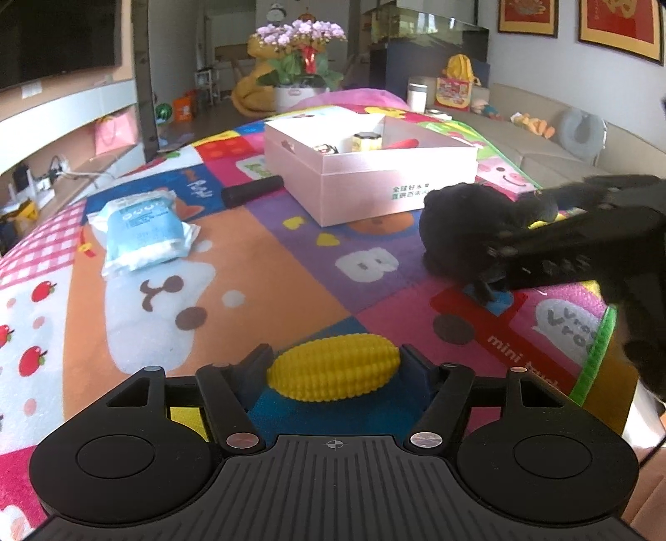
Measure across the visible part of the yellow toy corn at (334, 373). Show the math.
Physical size ≈ 2.9 cm
Edges: (328, 337), (339, 400)
Size in the image = √((339 − 328)² + (400 − 337)²) = 64 px
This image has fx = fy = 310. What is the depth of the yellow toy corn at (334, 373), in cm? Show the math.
Distance from the camera = focal length × physical size / size in the image = 310 × 2.9 / 64 = 14.0 cm
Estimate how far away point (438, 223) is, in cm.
20.4
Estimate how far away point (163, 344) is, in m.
0.172
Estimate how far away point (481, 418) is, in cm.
13.5
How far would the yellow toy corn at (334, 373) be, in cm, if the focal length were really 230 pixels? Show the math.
Distance from the camera = focal length × physical size / size in the image = 230 × 2.9 / 64 = 10.4 cm
